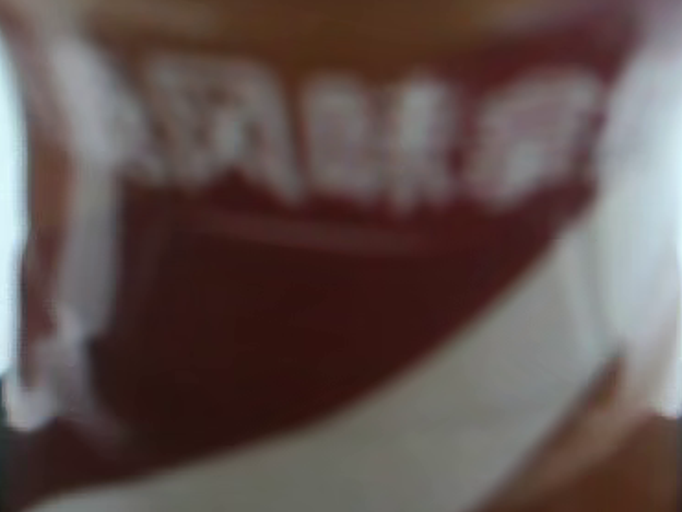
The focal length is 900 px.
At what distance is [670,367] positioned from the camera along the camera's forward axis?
16.8 centimetres

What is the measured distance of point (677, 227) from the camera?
19.4 centimetres

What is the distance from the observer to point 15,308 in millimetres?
180

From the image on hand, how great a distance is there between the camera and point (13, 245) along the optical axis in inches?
7.46
